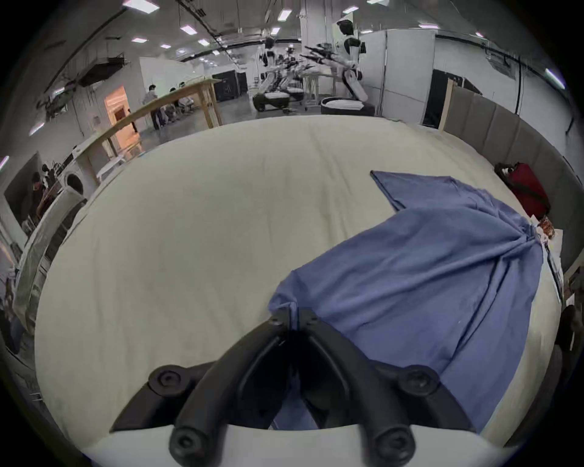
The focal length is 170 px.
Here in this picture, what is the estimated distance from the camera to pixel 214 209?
0.234m

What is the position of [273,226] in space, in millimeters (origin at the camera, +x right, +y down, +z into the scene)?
(-22, -9, 206)

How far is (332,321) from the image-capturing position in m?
0.125

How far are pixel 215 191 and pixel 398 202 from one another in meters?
0.287

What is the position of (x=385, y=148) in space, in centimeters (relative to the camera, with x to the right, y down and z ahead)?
(24.0, -21.9, 36.8)

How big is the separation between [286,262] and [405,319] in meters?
0.129

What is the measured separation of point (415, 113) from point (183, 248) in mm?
3023

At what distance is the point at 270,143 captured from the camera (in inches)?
15.43

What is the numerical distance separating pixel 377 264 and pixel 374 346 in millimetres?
75

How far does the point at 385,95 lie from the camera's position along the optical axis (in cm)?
205.4

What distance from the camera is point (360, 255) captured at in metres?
0.156

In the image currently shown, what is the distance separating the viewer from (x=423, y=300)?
12.8 centimetres

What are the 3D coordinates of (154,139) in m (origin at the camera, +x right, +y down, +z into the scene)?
(-3.618, -2.490, 3.153)

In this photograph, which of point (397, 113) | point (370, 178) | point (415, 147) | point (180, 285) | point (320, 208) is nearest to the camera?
point (180, 285)

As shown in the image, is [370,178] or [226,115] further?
[226,115]

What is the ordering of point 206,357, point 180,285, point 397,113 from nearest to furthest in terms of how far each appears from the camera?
point 206,357 → point 180,285 → point 397,113

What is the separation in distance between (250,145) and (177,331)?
0.420 meters

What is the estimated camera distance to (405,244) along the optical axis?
163 millimetres

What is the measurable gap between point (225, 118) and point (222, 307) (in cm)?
434.8

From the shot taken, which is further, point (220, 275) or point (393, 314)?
point (220, 275)

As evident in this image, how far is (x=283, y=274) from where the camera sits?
164 mm

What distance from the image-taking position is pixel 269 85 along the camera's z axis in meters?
2.447

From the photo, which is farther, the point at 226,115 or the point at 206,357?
the point at 226,115
